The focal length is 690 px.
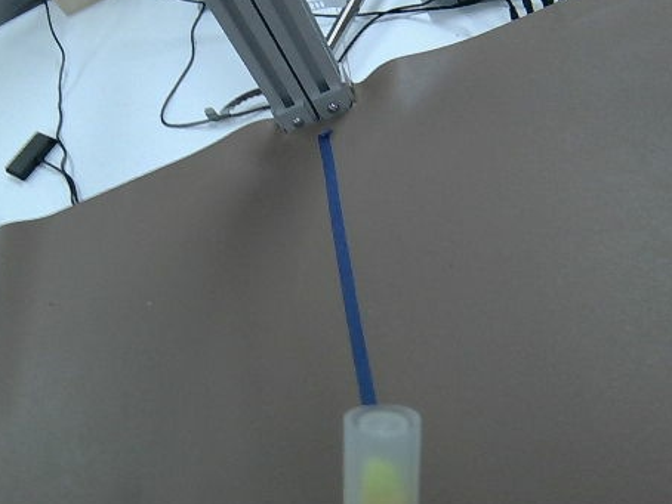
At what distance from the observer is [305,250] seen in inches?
20.27

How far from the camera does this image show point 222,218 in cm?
56.8

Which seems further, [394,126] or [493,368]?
[394,126]

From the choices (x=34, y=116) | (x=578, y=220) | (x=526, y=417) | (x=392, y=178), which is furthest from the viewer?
(x=34, y=116)

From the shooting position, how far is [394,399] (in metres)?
0.422

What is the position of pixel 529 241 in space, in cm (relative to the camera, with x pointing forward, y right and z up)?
(44.9, 12.5, 0.7)

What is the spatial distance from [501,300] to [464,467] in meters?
0.108

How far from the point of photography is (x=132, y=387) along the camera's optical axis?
1.650 feet

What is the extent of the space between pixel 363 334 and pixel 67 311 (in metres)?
0.274

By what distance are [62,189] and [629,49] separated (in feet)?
2.106

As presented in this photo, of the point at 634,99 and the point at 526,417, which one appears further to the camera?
the point at 634,99

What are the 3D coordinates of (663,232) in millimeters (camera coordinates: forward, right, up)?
(419, 197, 11)

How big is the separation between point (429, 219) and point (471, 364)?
11.8cm

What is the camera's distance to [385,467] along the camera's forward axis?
14.5 centimetres

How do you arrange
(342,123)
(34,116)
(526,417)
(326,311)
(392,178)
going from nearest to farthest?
(526,417)
(326,311)
(392,178)
(342,123)
(34,116)

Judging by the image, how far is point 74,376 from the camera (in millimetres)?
531

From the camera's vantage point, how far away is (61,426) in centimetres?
50.8

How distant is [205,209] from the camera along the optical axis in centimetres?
58.2

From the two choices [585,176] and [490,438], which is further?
[585,176]

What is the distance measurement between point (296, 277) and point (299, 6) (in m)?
0.206

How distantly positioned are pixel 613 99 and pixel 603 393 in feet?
0.719

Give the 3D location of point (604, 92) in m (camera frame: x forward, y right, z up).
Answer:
(0.494, 0.190, 0.113)

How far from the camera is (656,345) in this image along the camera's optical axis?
383 millimetres
